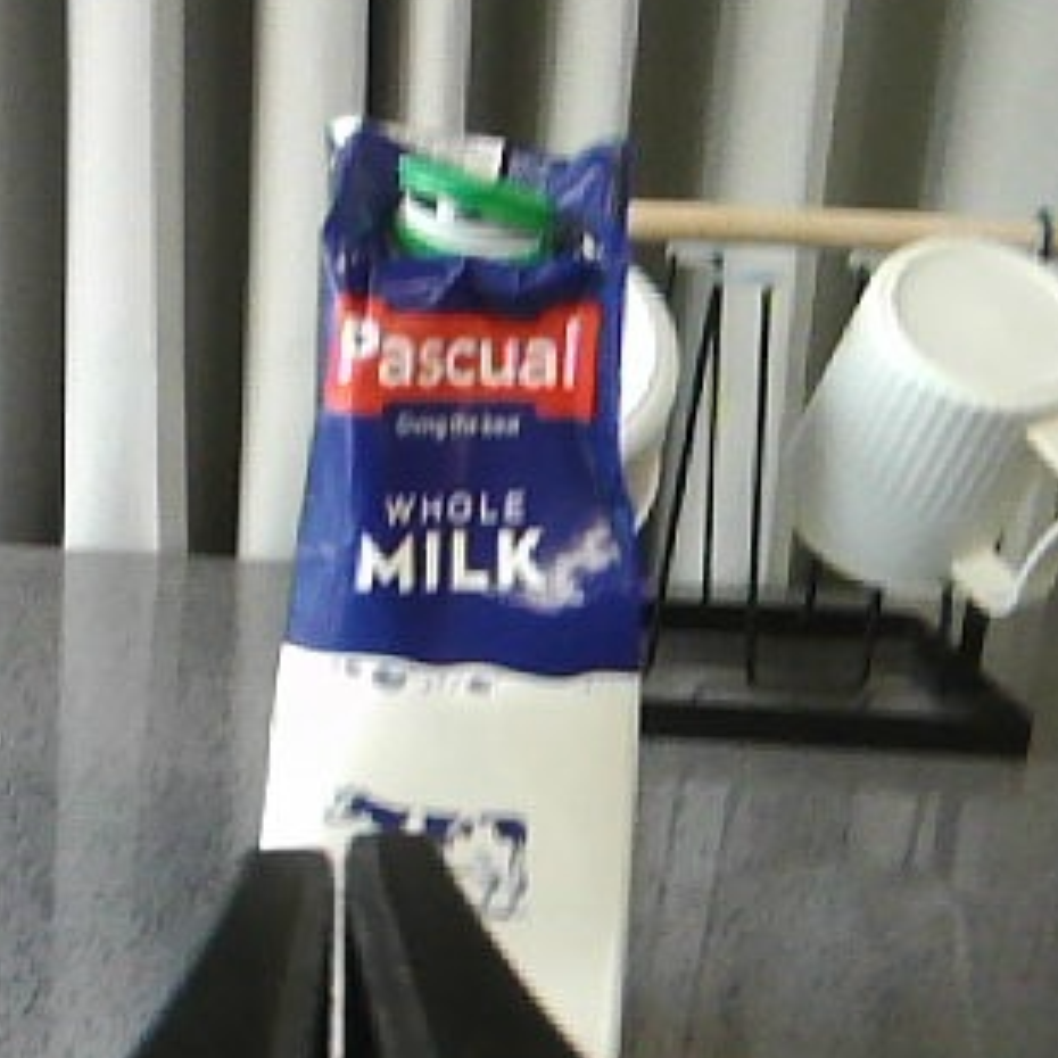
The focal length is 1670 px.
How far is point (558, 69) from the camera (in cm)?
71.4
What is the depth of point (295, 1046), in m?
0.09
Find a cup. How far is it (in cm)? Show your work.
Position in the image: (936, 418)
Edge pixels: (892, 589), (1051, 272)
Size in pixels = sqrt((1051 - 892)**2 + (589 - 272)**2) = 355 px
Real size ~ 11.7 cm
Depth = focal length * real size / size in pixels = 1670 * 11.7 / 355 = 55.0 cm
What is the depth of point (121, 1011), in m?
0.39
